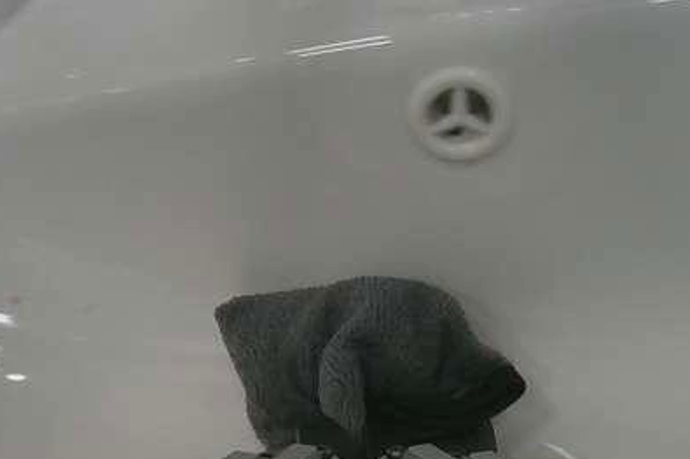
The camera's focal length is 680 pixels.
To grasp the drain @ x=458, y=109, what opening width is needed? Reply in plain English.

Something like 2.7 centimetres.

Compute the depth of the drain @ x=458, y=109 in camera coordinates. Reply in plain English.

Approximately 18.7 centimetres.

